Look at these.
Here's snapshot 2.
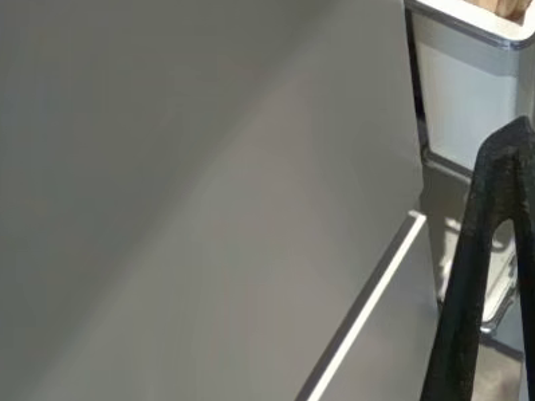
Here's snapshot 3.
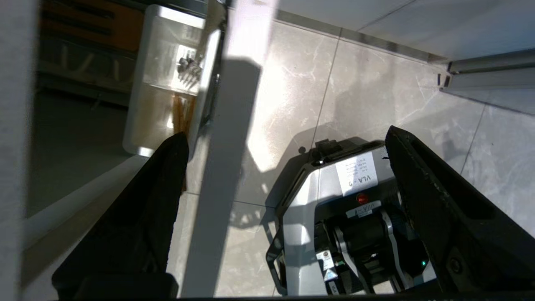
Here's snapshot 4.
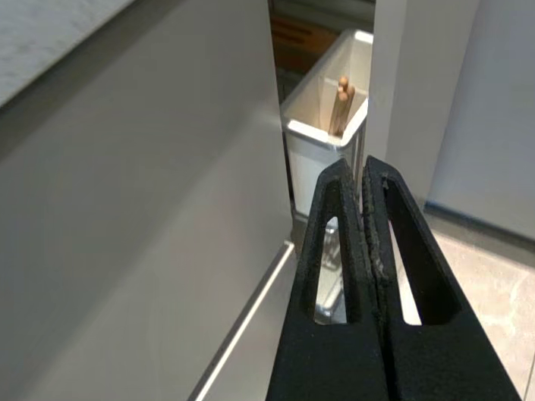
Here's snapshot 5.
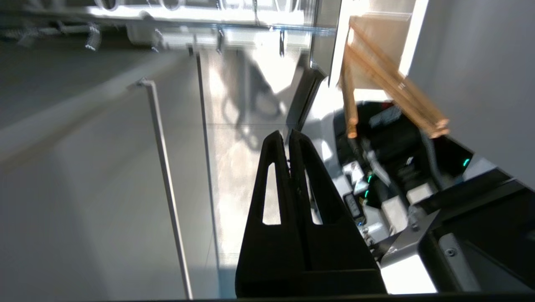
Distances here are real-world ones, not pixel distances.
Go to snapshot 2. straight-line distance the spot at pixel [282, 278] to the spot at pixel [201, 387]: 0.05 metres.
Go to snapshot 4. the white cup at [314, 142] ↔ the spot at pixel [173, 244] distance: 0.18 metres.
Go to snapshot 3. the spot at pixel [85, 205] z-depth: 0.21 metres.
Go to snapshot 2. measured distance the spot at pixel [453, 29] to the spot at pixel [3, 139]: 0.25 metres.
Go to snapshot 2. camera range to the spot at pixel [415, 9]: 0.40 metres.
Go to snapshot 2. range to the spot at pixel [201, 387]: 0.36 metres.
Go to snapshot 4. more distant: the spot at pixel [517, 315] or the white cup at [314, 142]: The spot at pixel [517, 315].
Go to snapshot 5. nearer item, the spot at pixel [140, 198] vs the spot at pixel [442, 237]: The spot at pixel [442, 237].
